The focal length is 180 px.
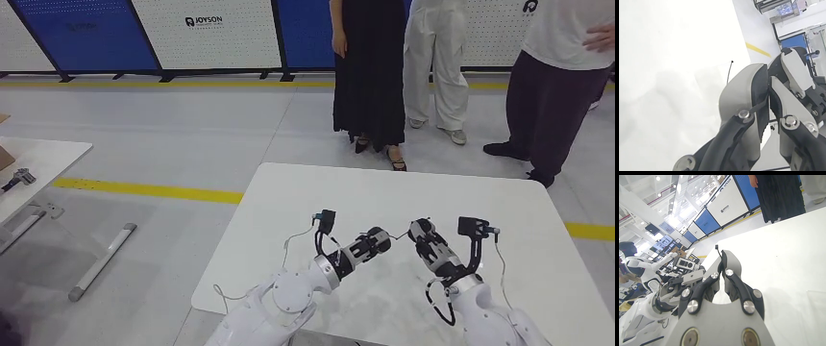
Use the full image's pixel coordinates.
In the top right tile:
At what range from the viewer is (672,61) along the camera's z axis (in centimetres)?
32.2

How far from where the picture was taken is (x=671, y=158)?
0.269 m

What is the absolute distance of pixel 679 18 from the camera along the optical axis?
36.6 centimetres

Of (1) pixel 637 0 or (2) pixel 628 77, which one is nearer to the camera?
(2) pixel 628 77

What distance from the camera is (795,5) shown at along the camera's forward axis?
3.297 meters

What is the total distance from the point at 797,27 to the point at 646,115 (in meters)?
3.456

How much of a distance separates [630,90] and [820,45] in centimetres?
491.5

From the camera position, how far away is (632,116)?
0.778 ft

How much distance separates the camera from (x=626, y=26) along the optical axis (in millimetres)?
258

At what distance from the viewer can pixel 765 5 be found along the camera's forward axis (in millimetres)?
3482

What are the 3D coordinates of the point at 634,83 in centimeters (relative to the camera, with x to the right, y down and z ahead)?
(-10.8, -0.3, 25.0)

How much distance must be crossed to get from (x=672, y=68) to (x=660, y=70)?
2.8cm

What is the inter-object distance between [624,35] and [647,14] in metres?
0.065

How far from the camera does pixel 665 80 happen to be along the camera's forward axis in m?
0.298

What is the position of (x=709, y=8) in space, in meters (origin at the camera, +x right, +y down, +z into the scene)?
(-0.037, -0.213, 0.496)

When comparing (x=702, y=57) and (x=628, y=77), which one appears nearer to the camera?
(x=628, y=77)
